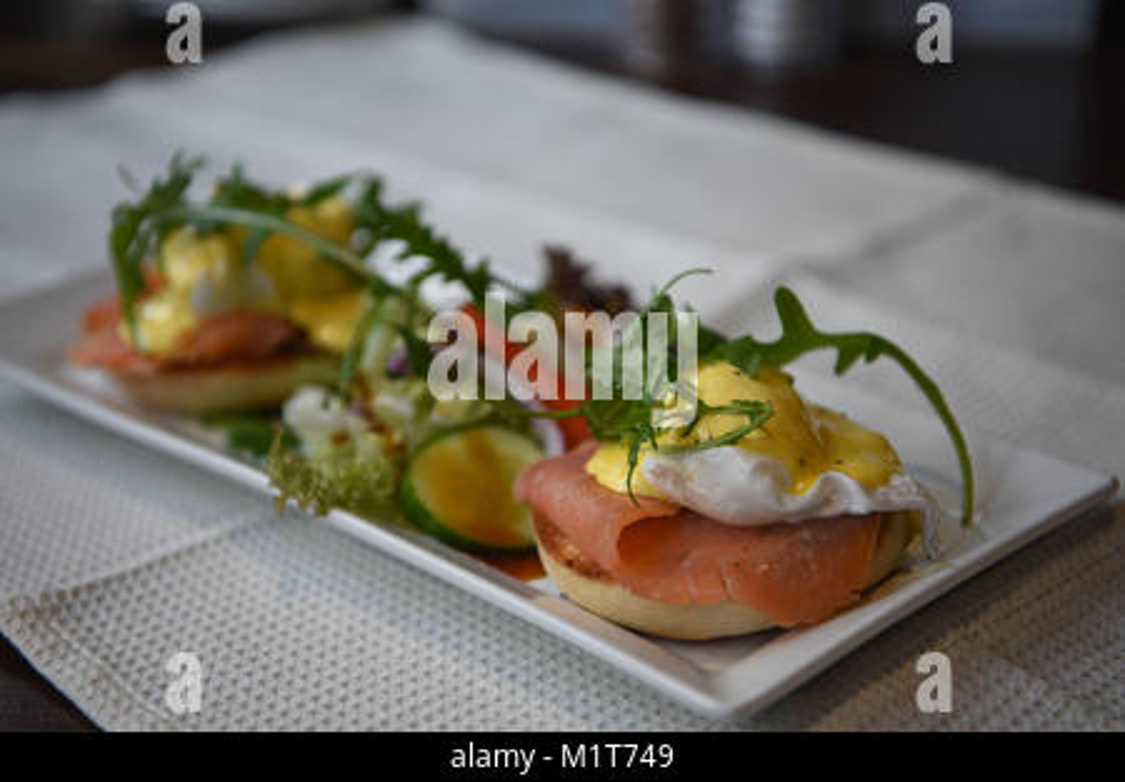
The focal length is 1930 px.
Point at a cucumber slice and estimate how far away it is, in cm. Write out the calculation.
Location: (471, 488)
Opposite edges: (418, 448), (533, 535)
Apparent size = √((533 - 418)² + (535 - 448)²) = 144 px
Physical size ≈ 3.7 cm
Distance = focal length × physical size / apparent size = 1930 × 3.7 / 144 = 49.6 cm
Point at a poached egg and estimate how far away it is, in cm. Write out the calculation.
Location: (768, 460)
Opposite edges: (601, 448), (926, 490)
Apparent size = √((926 - 601)² + (490 - 448)²) = 328 px
Physical size ≈ 7.4 cm
Distance = focal length × physical size / apparent size = 1930 × 7.4 / 328 = 43.5 cm
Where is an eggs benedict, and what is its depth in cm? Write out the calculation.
Location: (736, 498)
Opposite edges: (541, 548), (961, 438)
Apparent size = √((961 - 541)² + (548 - 438)²) = 434 px
Physical size ≈ 9.8 cm
Distance = focal length × physical size / apparent size = 1930 × 9.8 / 434 = 43.6 cm
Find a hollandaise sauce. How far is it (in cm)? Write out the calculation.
Location: (776, 438)
Opposite edges: (601, 445), (886, 438)
Apparent size = √((886 - 601)² + (445 - 438)²) = 285 px
Physical size ≈ 6.6 cm
Distance = focal length × physical size / apparent size = 1930 × 6.6 / 285 = 44.7 cm
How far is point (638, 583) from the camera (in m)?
0.436
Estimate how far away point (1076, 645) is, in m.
0.447
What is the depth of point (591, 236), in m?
0.735
